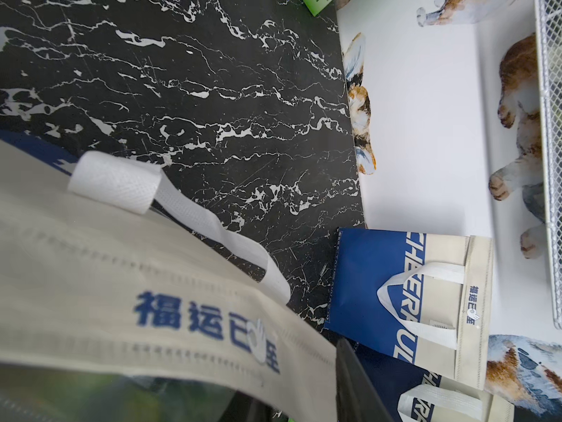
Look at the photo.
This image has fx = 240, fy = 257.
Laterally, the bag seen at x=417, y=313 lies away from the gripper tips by 17.3cm right.
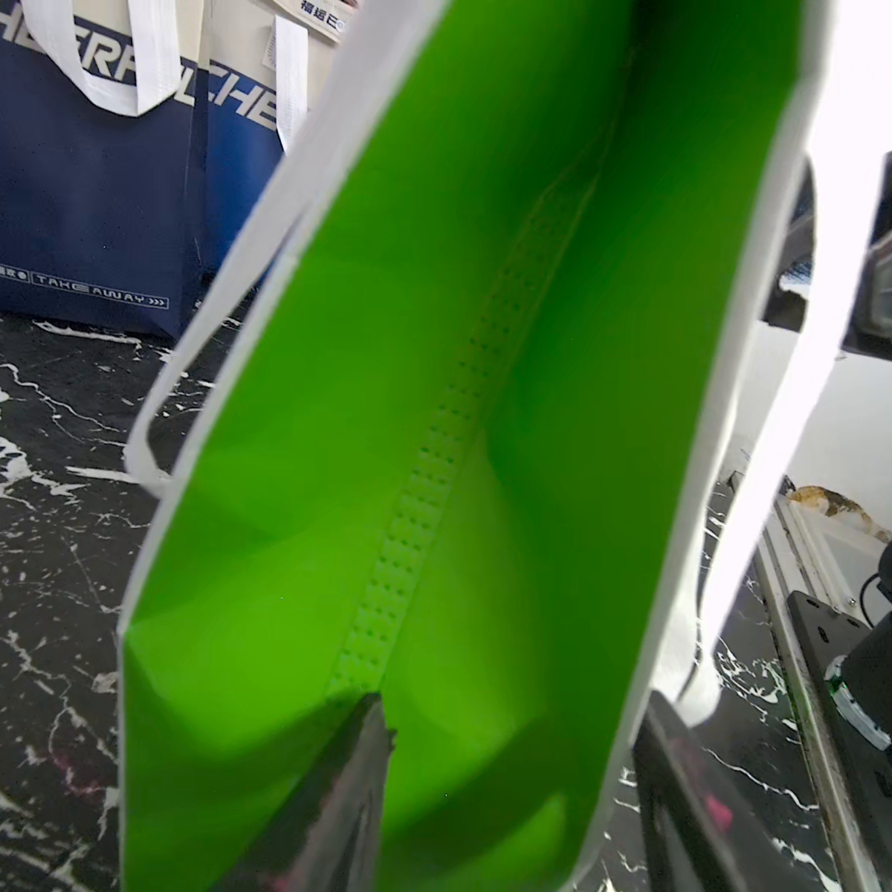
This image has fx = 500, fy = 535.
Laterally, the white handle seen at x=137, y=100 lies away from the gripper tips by 23.1cm left.
